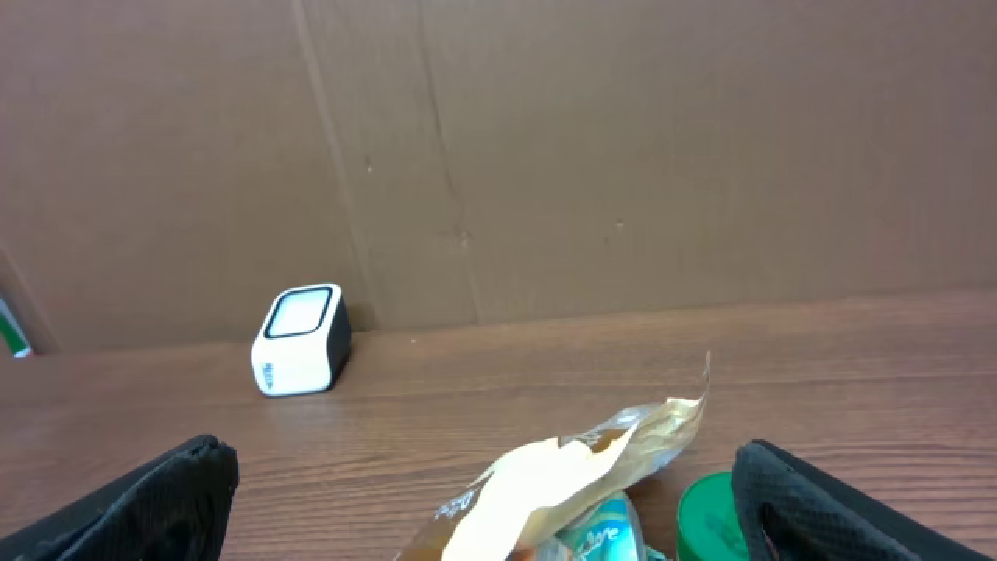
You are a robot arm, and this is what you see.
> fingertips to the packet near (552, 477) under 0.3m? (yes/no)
yes
